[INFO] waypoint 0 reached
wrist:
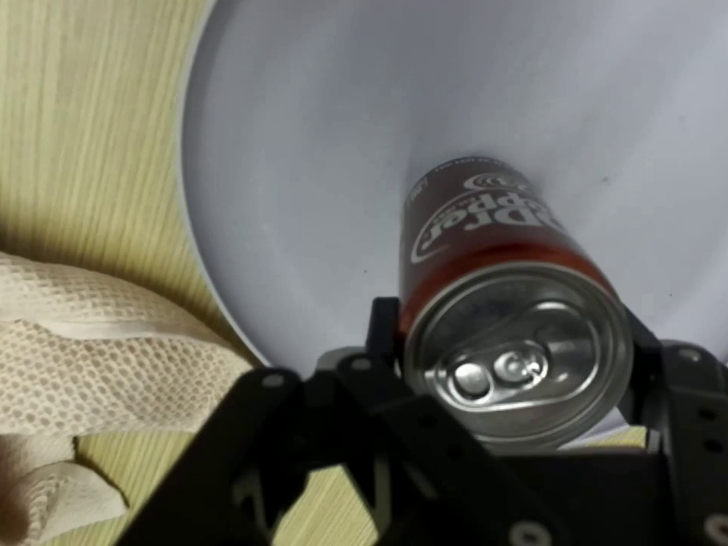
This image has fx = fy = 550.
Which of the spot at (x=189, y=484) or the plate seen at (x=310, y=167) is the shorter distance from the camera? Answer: The spot at (x=189, y=484).
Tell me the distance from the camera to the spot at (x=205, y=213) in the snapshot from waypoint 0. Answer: 23.7 cm.
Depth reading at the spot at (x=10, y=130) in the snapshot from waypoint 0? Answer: 24.2 cm.
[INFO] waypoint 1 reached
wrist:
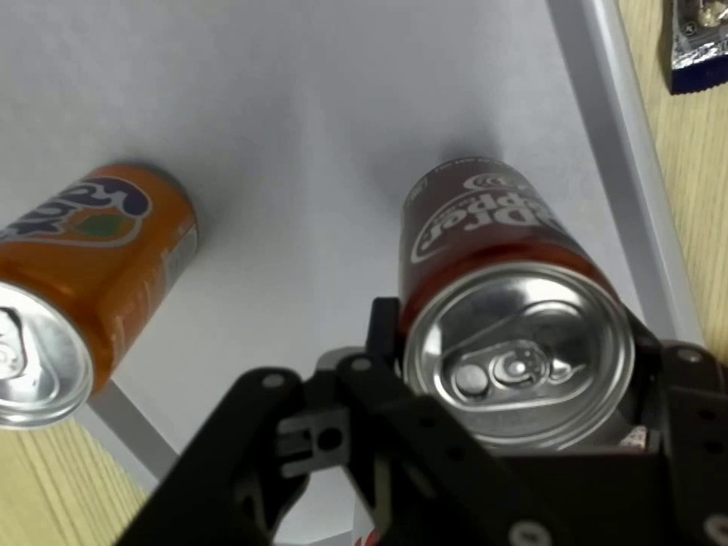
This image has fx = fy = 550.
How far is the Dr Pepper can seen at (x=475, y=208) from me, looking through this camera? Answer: 16.2 cm.
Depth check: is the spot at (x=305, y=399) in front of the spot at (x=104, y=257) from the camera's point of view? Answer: Yes.
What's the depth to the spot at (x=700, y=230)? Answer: 25.3 cm.
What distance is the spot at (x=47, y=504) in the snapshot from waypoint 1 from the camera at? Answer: 35.4 cm.
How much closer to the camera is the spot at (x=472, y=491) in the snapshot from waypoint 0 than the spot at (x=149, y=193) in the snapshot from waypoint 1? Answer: 15.1 cm.
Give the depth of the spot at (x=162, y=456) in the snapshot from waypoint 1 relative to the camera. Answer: 31.8 cm.
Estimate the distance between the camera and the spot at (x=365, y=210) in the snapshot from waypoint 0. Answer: 24.0 cm.
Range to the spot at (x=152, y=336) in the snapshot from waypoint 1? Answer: 28.8 cm.
